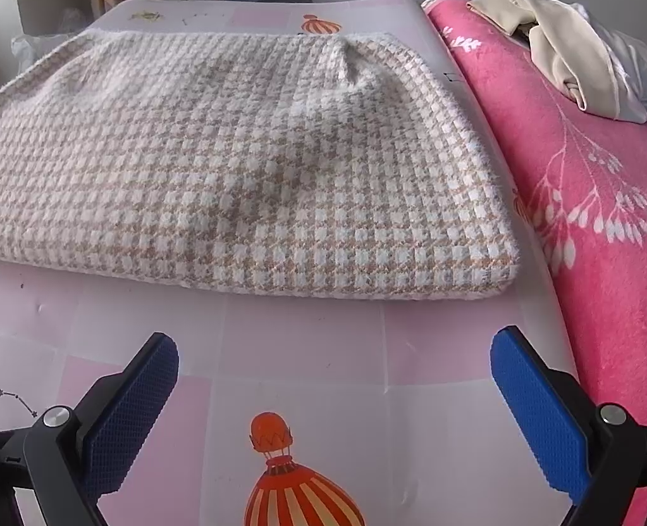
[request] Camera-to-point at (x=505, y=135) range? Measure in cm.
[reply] 37 cm
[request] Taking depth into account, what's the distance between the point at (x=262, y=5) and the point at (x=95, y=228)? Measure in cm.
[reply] 57 cm
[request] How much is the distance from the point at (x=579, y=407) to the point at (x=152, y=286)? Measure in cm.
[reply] 24 cm
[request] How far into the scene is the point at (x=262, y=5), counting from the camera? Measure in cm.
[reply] 58 cm
